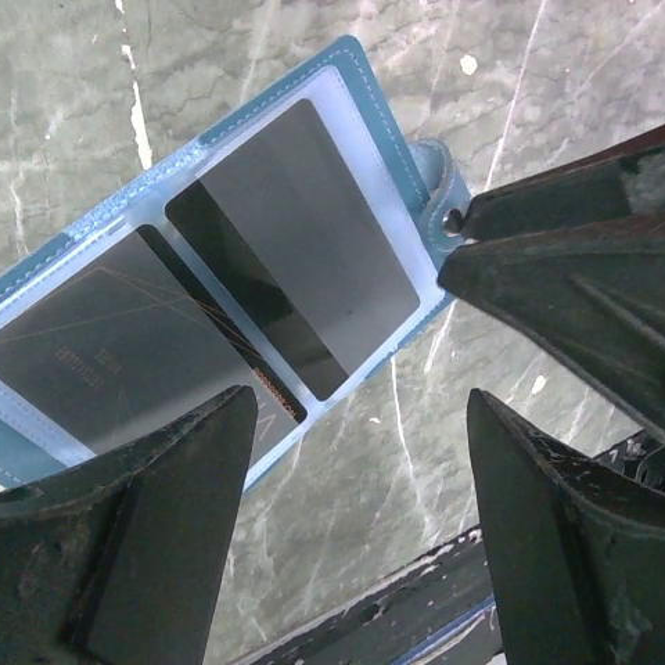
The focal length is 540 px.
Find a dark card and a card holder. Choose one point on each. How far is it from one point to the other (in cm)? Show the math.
Dark card: at (128, 347), depth ≈ 15.0 cm
Card holder: at (266, 262), depth ≈ 16.5 cm
Gap in the image plane ≈ 4.4 cm
Depth gap = 16.5 − 15.0 = 1.5 cm
Distance = √(gap in the image plane² + depth gap²) = √(4.4² + 1.5²) = 4.6 cm
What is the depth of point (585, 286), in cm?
13.6
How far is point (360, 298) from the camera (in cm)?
18.9
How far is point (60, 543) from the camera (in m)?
0.06
